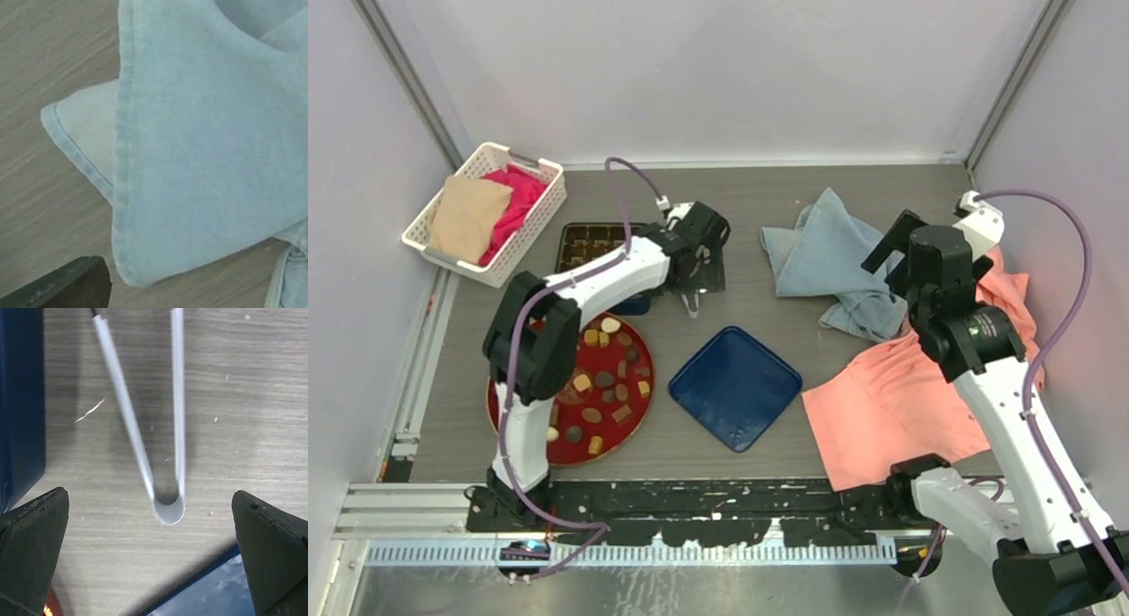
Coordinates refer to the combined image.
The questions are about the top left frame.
Give me the range from the camera to the crumpled pale blue denim cloth near (267, 146). Measure in centimetres.
Answer:
34.7
Camera distance of the point at (166, 132) in centimetres?
Answer:
41.2
Distance of the point at (46, 16) from the lens in centimetres?
Answer:
57.2
Say the depth of the point at (261, 115). Measure in centimetres.
Answer:
35.1
What's the depth to the point at (139, 20) in centimetres?
Answer:
44.8
I'd like the distance from the camera to the point at (258, 23). Measure in centimetres.
Answer:
41.7
Tell me the distance between the camera and the point at (305, 297). Measure in centimetres.
Answer:
36.0
The point at (156, 139) is how far from the camera in centimetres?
Answer:
41.7
